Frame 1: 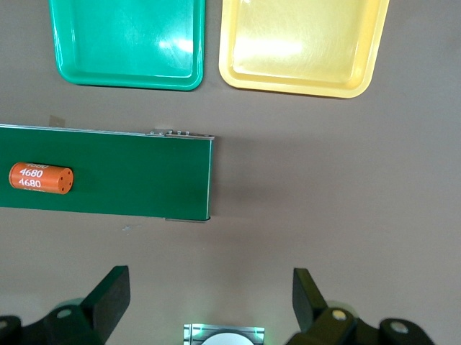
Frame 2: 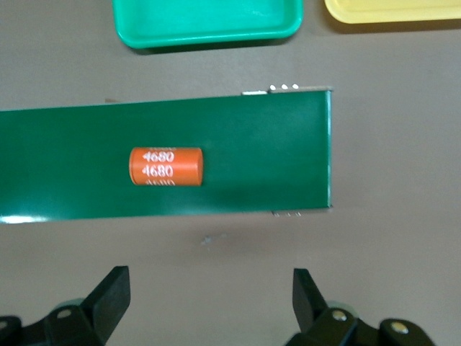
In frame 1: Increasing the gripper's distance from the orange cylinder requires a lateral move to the right.
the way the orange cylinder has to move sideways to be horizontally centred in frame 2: right.
